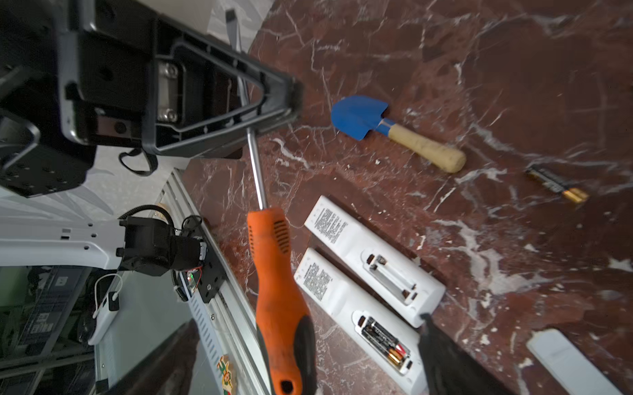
**Estimate depth: the surface at (117, 259). (Unit: meters) Round it.**
Around 0.34 m.

**Which of the surface at (358, 127) and the surface at (153, 375) is the camera farther from?**
That's the surface at (358, 127).

**camera to the surface at (284, 327) distance pls
(Unit: meters) Round it.**
Estimated at 0.11 m.

**The surface at (250, 176) further away than the surface at (410, 332)?**
Yes

**what is distance of the surface at (502, 313) to the camera
(Unit: meters) Round it.**
Approximately 0.21 m.

**The surface at (502, 313) is how far from the surface at (117, 259)? (Unit: meters) Round it.**
Roughly 0.49 m.

